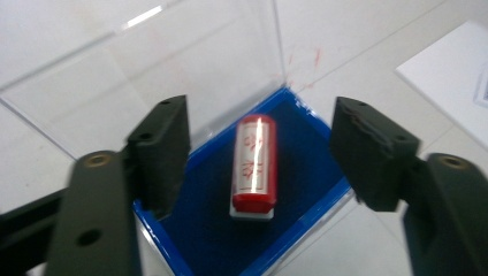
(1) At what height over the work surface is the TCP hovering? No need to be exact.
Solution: 74 mm
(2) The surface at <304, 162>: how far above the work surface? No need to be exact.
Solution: 15 mm
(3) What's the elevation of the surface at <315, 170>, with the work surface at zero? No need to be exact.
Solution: 15 mm
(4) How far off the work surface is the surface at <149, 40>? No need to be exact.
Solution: 0 mm
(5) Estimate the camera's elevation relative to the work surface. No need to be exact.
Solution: 170 mm
